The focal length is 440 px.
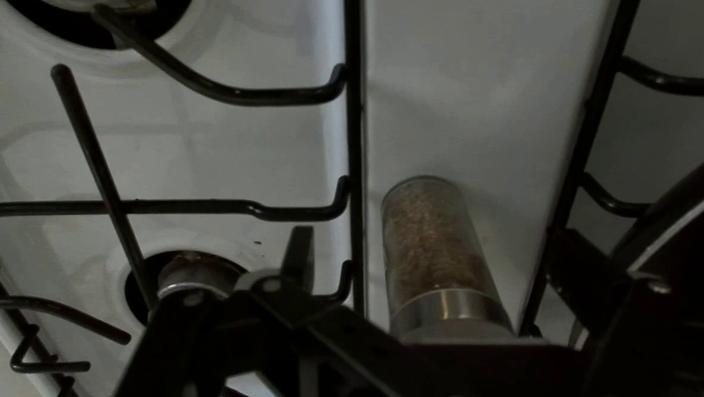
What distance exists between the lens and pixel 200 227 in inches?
10.69

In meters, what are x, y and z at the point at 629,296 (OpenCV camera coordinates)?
(0.070, 0.025, 0.112)

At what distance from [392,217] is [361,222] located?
36 mm

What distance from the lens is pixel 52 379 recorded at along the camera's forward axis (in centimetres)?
33.1

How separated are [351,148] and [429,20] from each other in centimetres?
6.7

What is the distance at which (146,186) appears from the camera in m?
0.26

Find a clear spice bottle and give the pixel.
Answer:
(430,240)

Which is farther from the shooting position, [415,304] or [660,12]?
[660,12]

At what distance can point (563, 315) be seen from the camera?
0.28 meters

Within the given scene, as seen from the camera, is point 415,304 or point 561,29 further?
point 561,29

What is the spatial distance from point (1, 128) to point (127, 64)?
0.285ft

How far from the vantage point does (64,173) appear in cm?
25.2

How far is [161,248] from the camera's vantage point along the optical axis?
278mm

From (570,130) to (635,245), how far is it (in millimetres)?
64

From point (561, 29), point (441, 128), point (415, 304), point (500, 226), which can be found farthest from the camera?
point (500, 226)

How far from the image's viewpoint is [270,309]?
106mm

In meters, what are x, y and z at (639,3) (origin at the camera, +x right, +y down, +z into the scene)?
(0.113, -0.077, 0.174)

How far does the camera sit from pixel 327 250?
0.27m
